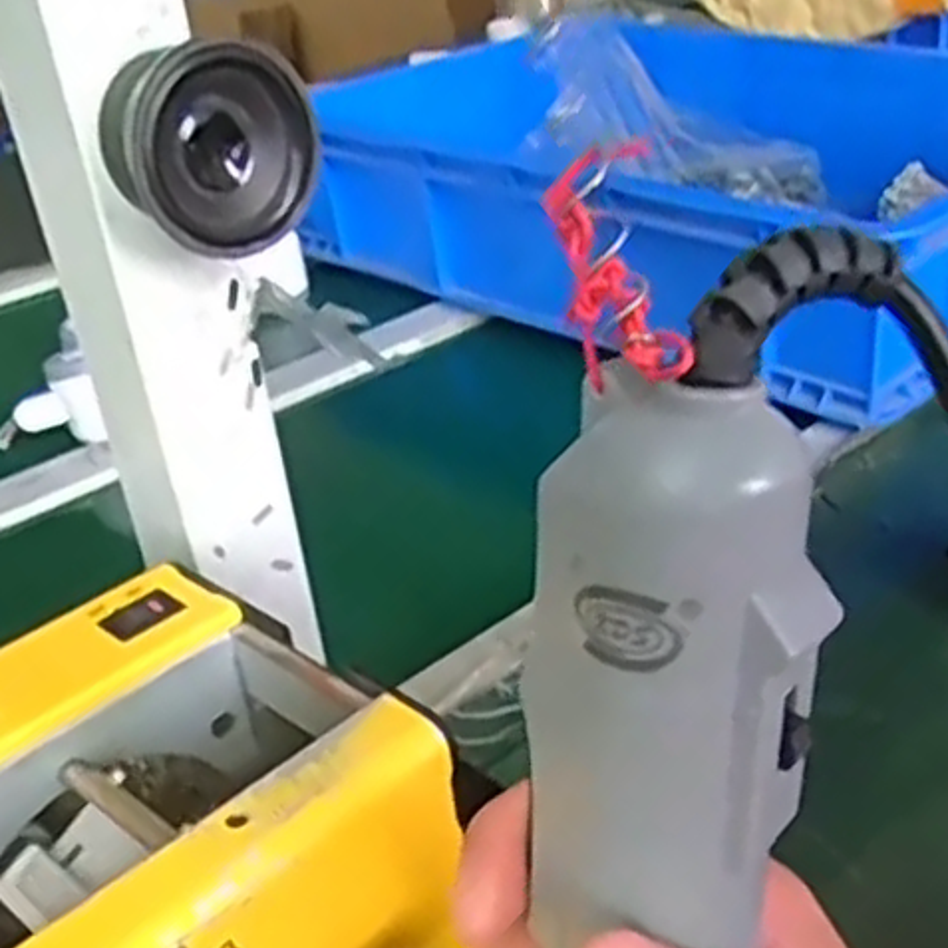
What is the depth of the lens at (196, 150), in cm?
32.1
